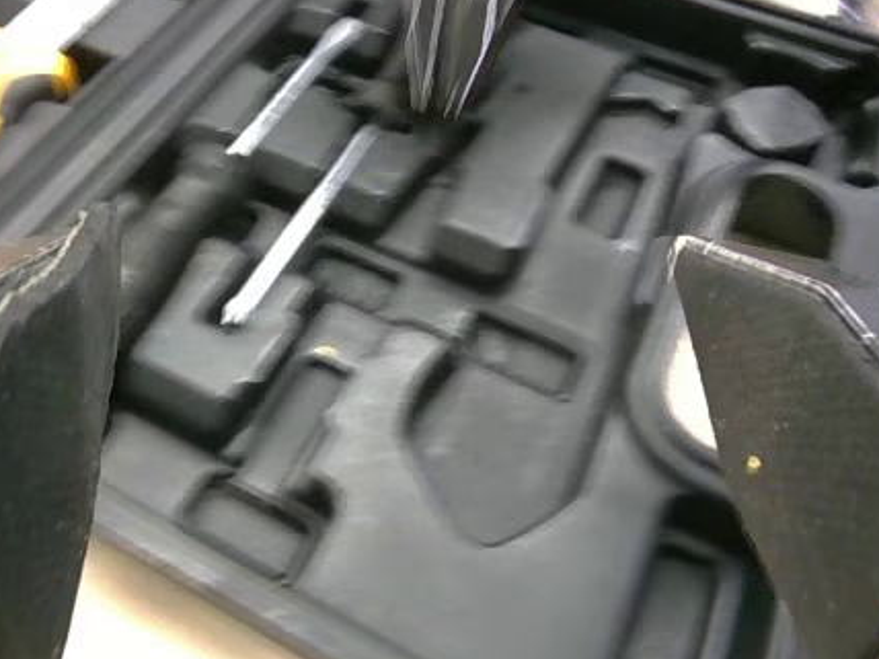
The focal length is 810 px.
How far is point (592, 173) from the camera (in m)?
0.24
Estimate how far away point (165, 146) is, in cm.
21.9
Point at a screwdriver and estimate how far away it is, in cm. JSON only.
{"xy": [208, 185], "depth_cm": 20.9}
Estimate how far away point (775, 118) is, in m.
0.23
